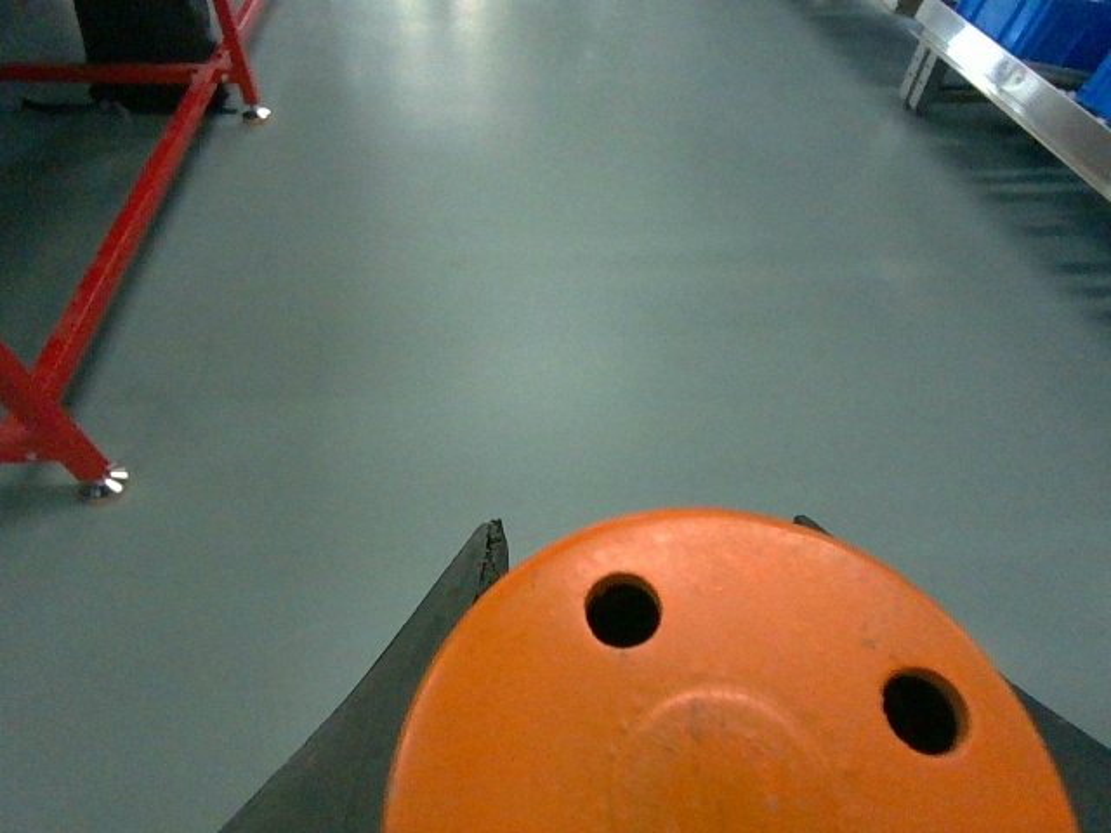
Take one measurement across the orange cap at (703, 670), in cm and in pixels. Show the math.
Physical size: about 5.9 cm
Edges: (427, 670), (995, 670)
Size in pixels = 995 - 427 = 568 px
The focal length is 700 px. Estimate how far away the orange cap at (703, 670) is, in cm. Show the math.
Depth = focal length * physical size / size in pixels = 700 * 5.9 / 568 = 7.3 cm
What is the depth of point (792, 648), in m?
0.071
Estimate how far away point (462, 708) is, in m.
0.071
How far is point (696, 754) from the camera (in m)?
0.066
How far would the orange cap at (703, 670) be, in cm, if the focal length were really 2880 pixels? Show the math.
Depth = focal length * physical size / size in pixels = 2880 * 5.9 / 568 = 29.9 cm
